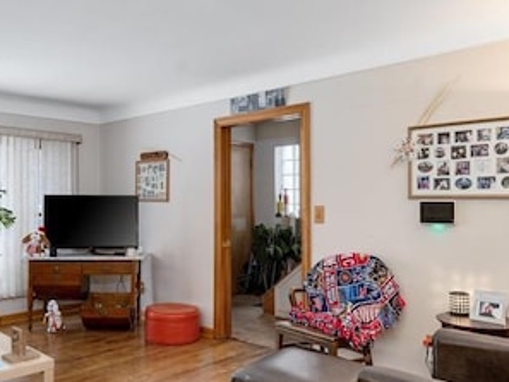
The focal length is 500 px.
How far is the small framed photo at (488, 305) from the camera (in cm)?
297.9
